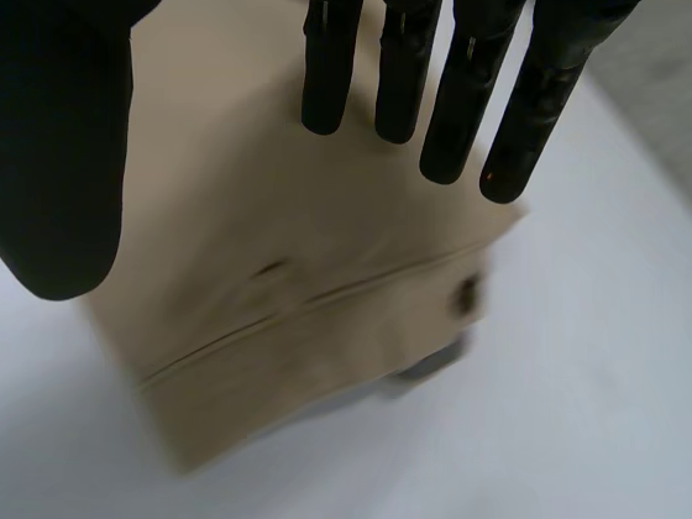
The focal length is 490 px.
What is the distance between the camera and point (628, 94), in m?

around 0.640m

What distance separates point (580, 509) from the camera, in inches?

around 11.7in

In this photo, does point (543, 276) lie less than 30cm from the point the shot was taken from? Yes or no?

no

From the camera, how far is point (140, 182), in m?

around 0.242m

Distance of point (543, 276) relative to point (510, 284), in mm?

around 43mm

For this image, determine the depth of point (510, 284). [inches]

around 14.3in

